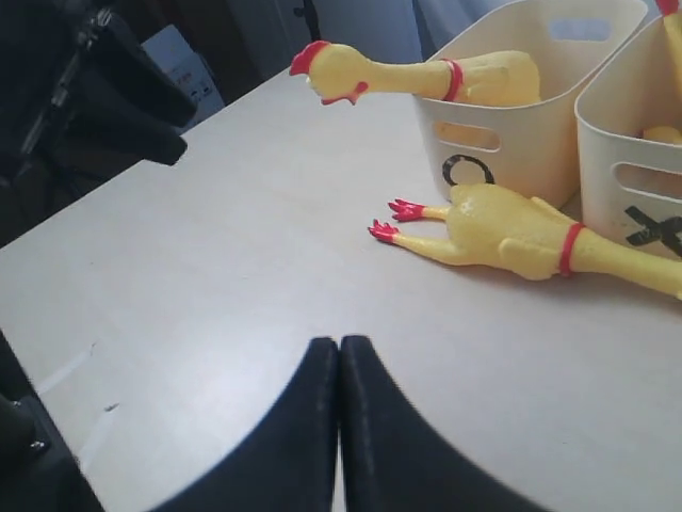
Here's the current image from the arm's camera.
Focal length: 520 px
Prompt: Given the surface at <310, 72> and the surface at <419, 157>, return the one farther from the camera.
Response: surface at <419, 157>

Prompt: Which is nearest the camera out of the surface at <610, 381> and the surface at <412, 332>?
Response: surface at <610, 381>

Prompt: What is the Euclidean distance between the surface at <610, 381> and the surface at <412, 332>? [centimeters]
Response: 16.4

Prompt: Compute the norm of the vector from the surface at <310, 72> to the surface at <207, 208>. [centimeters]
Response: 34.4

